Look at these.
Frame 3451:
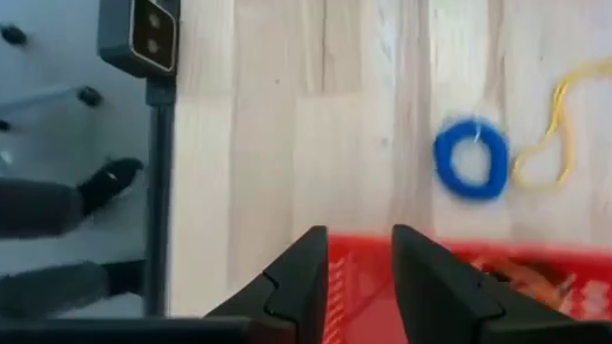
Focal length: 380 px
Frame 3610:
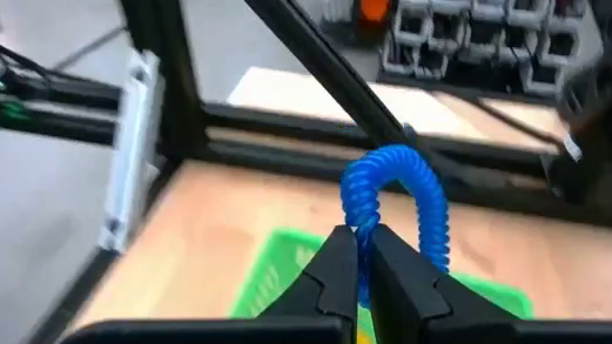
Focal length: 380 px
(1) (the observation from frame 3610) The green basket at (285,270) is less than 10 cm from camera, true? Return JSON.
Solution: {"answer": false}
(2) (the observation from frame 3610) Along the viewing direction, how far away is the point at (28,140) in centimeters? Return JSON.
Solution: {"answer_cm": 168.3}
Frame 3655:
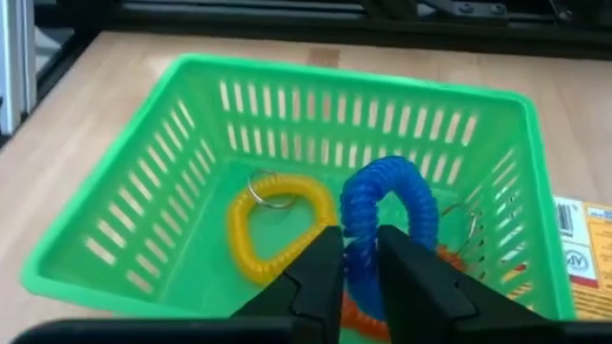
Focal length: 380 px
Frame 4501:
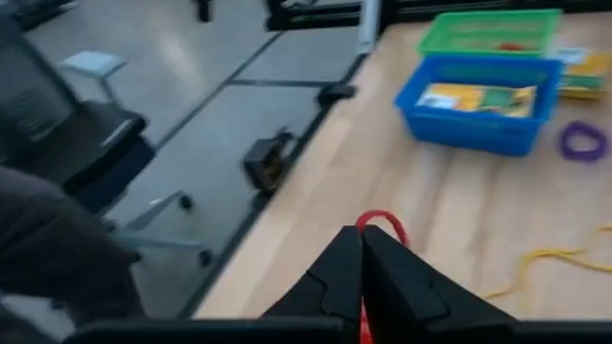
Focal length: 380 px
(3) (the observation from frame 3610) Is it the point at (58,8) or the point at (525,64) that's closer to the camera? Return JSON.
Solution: {"answer": "point at (525,64)"}
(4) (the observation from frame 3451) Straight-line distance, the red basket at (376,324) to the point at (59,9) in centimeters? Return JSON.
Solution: {"answer_cm": 153.4}
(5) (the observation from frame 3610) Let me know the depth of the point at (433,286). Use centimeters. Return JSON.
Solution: {"answer_cm": 6.7}
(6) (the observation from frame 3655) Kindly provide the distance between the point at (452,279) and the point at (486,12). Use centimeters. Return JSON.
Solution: {"answer_cm": 23.6}
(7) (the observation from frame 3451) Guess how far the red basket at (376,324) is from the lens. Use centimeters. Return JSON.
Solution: {"answer_cm": 24.2}
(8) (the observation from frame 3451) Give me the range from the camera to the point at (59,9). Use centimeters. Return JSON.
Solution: {"answer_cm": 131.6}
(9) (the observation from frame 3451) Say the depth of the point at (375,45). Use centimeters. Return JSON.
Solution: {"answer_cm": 26.2}
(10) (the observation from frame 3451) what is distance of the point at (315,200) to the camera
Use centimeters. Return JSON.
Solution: {"answer_cm": 26.1}
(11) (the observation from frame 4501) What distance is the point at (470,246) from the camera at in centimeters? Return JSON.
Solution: {"answer_cm": 32.9}
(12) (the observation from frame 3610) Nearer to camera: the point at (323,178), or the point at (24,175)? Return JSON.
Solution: {"answer": "point at (323,178)"}
